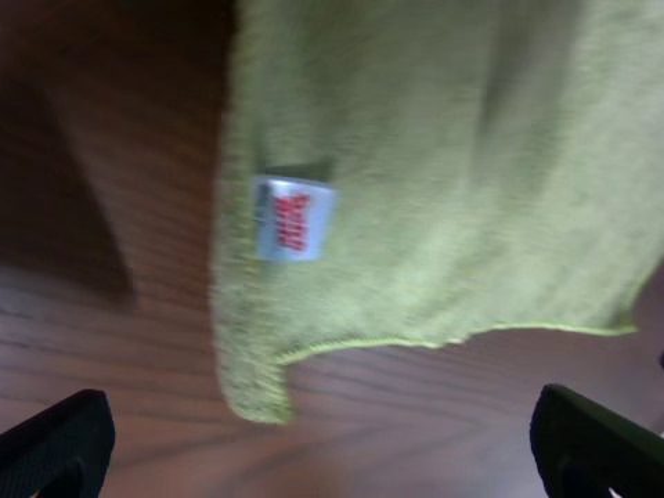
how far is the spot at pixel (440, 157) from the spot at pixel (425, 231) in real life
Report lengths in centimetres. 2.6
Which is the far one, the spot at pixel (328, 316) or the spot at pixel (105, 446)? spot at pixel (328, 316)
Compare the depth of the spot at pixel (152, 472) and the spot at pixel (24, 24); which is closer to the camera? spot at pixel (24, 24)
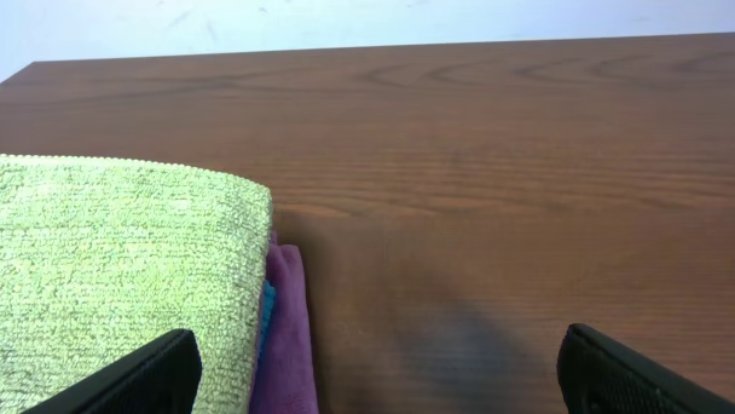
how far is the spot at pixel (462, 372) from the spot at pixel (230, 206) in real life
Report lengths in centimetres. 15.9
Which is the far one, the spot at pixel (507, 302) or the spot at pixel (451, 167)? spot at pixel (451, 167)
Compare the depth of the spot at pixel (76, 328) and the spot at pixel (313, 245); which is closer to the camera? spot at pixel (76, 328)
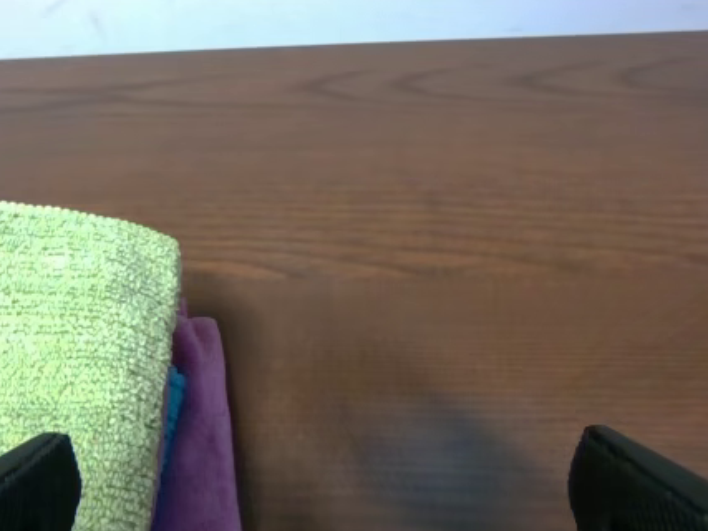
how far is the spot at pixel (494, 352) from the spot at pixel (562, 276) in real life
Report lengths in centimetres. 7.5
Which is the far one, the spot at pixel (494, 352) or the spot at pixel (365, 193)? spot at pixel (365, 193)
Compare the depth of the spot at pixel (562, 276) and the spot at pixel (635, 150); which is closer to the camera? spot at pixel (562, 276)
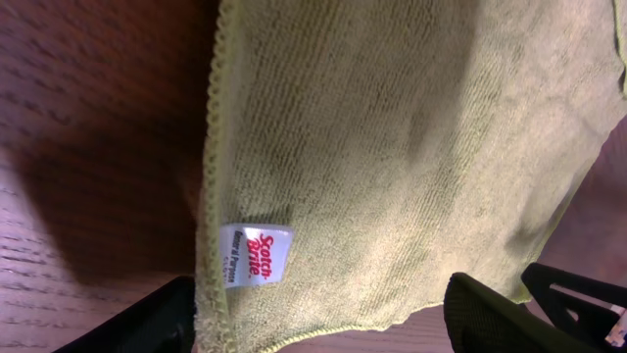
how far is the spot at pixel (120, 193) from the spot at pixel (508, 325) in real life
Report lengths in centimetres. 9.5
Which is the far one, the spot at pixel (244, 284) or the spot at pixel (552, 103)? spot at pixel (552, 103)
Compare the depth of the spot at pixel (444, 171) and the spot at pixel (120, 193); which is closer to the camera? spot at pixel (120, 193)
